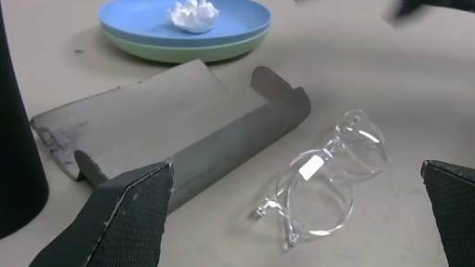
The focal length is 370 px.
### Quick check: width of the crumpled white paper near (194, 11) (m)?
0.046 m

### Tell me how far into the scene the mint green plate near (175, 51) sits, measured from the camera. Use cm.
37.0 cm

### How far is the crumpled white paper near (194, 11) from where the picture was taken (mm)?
433 mm

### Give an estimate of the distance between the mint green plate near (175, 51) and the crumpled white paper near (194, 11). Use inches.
3.5 in

